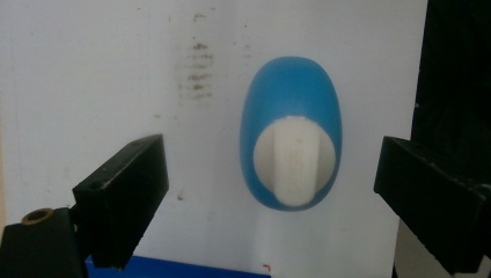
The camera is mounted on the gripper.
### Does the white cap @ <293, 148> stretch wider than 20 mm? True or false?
true

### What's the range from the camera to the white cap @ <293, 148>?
The camera is 0.094 m from the white cap @ <293, 148>.

